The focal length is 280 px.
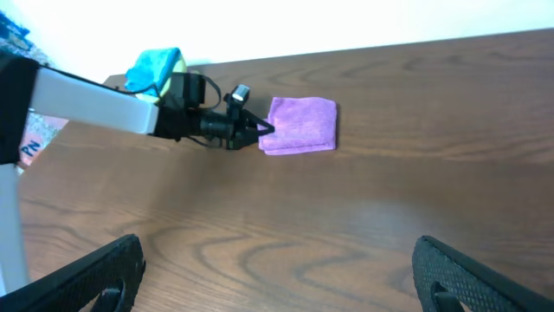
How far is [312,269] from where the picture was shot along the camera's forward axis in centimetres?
42.7

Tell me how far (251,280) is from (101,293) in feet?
1.311

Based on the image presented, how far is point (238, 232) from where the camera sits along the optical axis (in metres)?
0.503

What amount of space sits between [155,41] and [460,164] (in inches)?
37.63

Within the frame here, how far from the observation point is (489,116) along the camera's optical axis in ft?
1.627

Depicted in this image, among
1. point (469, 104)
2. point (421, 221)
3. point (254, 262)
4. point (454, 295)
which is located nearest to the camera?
point (454, 295)

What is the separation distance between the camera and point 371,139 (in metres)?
0.540

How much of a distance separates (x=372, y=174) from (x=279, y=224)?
186 mm

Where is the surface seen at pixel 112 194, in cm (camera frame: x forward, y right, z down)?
(66.6, -38.7, 9.5)

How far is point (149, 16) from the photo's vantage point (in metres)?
0.882

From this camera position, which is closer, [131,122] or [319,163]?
[131,122]

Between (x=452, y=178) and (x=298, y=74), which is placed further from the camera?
(x=298, y=74)

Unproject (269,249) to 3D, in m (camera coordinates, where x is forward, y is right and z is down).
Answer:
(0.467, -0.008, 0.157)

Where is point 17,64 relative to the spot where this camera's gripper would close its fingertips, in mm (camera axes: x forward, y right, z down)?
(207, -278, -132)

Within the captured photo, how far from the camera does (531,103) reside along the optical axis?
48.8cm

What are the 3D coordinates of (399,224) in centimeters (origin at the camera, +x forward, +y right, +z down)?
(42.9, 19.2, 10.6)

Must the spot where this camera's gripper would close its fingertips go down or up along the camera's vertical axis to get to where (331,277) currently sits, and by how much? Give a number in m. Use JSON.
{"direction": "down", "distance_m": 0.146}

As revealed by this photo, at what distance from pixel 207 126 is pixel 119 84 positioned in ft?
2.174

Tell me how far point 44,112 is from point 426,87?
2.125ft

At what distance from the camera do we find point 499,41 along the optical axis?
0.598 metres

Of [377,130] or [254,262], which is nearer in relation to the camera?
[254,262]

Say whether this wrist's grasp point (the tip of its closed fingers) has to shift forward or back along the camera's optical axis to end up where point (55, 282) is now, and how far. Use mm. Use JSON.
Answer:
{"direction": "back", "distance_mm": 29}

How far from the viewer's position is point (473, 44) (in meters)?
0.614

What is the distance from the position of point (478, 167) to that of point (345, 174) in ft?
0.682

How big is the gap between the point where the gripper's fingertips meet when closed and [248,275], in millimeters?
392

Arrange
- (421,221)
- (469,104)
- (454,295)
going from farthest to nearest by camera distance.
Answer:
(469,104) → (421,221) → (454,295)

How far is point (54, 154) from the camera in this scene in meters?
0.851
